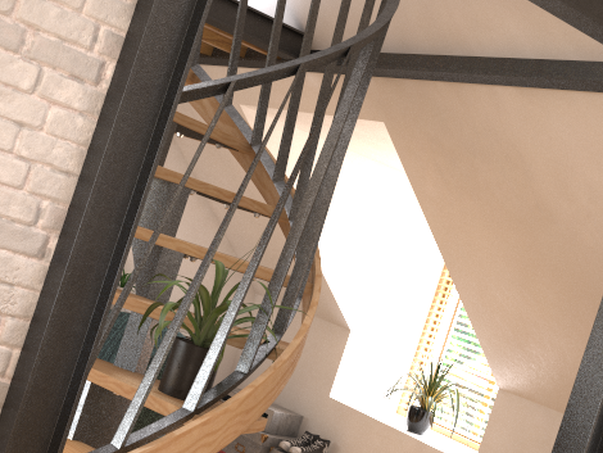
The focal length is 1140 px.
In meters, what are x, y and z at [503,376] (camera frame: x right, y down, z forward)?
(1.12, 0.83, 6.24)

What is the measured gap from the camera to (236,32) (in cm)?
480

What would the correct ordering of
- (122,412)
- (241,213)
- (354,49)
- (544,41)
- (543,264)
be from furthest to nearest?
(241,213) > (543,264) > (544,41) > (122,412) > (354,49)

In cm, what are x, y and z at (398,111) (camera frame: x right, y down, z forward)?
(47, -55, 549)

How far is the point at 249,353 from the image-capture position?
3.43 m

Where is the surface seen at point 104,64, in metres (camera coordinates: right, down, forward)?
(-0.46, -0.38, 2.69)

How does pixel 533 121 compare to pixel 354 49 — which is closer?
pixel 354 49

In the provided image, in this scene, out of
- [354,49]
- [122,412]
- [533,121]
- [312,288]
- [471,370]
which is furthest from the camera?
[471,370]

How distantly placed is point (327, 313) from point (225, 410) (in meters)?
4.49

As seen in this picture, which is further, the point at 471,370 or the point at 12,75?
the point at 471,370

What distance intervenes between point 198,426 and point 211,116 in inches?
78.7

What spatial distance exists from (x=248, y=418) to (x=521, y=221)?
7.39 feet

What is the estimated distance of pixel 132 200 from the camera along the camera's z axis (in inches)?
107

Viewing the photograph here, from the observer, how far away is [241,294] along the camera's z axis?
3.29m

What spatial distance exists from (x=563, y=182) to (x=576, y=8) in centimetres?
154

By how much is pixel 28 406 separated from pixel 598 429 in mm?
1987

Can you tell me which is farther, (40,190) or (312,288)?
(312,288)

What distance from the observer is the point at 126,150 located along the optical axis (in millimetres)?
2701

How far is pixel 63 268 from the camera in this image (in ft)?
8.58

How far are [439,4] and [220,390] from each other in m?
2.16

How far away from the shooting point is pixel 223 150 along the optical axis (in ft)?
24.5

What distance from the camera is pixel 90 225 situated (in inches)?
105

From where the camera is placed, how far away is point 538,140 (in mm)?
4756
